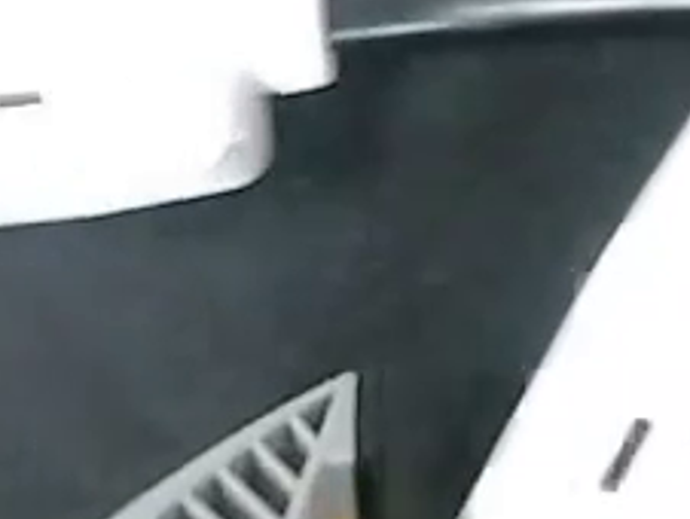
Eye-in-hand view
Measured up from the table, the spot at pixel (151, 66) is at 0.016 m.
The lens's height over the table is 0.123 m.
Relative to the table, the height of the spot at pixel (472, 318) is 0.000 m.
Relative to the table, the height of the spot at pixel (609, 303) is 0.017 m.
